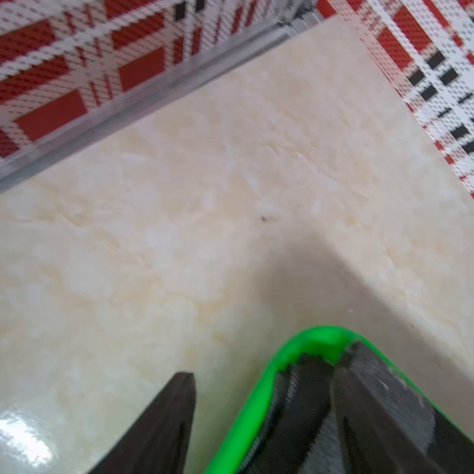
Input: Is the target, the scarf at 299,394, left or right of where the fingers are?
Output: My answer: right.
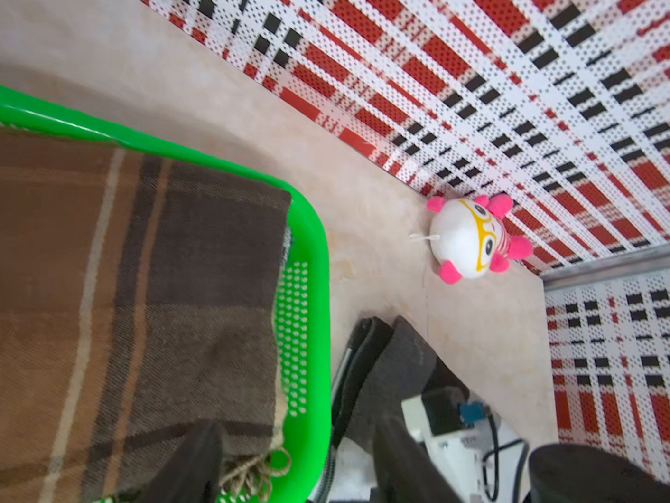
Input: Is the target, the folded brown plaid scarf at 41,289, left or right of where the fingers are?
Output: My answer: left.
